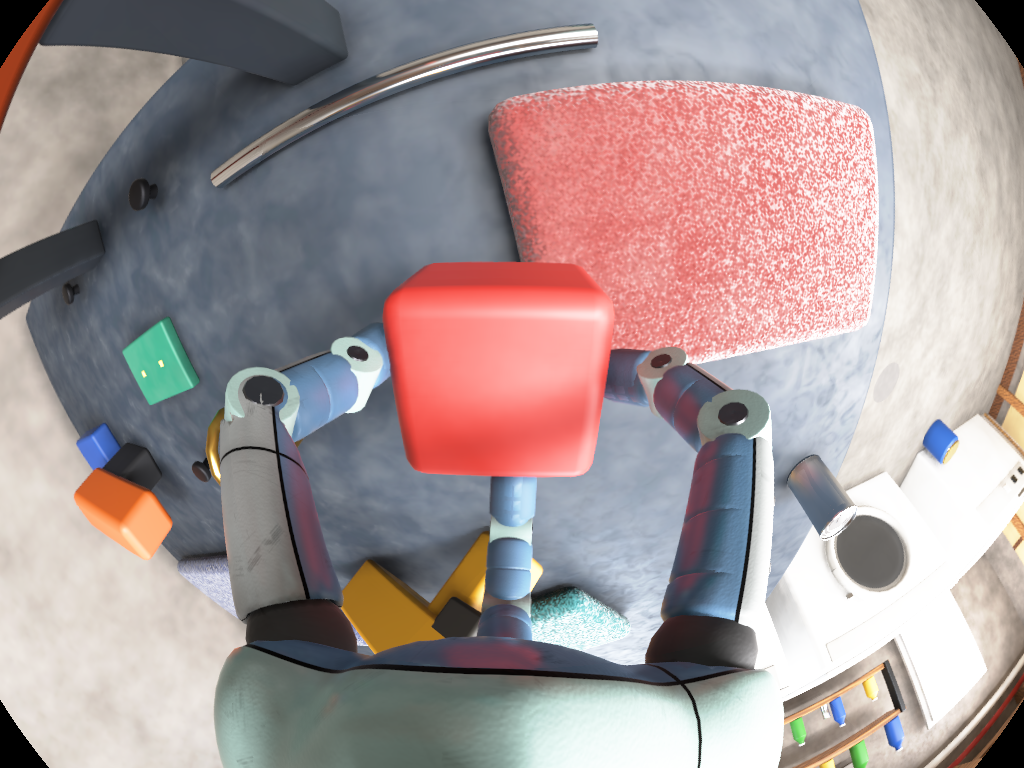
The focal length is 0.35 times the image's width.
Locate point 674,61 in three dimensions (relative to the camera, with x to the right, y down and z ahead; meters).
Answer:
(0.120, -0.238, 0.173)

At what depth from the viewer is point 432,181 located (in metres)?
0.23

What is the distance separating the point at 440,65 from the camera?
171mm

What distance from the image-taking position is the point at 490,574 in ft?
0.41

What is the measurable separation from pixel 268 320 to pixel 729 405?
357mm

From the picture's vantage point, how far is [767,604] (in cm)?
156.8

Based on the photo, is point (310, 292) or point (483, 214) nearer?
point (483, 214)

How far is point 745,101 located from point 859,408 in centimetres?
41.1

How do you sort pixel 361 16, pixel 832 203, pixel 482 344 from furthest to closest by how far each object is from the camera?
pixel 832 203 > pixel 361 16 > pixel 482 344

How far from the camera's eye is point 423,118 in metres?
0.21

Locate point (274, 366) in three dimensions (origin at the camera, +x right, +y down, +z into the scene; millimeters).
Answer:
(-239, -18, 310)

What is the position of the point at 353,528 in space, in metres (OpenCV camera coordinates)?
(-0.216, 0.197, 0.435)

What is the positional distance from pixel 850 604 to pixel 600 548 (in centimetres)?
204.5

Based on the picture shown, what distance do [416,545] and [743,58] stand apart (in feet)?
2.09

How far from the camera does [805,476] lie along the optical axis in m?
0.35

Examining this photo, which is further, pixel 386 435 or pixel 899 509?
pixel 899 509

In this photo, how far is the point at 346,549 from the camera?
1.528 ft

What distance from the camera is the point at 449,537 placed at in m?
0.43

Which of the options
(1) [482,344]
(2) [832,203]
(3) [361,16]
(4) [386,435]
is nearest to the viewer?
(1) [482,344]

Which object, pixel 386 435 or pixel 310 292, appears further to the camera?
pixel 386 435

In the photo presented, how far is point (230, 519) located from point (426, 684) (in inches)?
1.89

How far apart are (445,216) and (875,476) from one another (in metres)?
3.08

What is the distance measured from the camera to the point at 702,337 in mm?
244
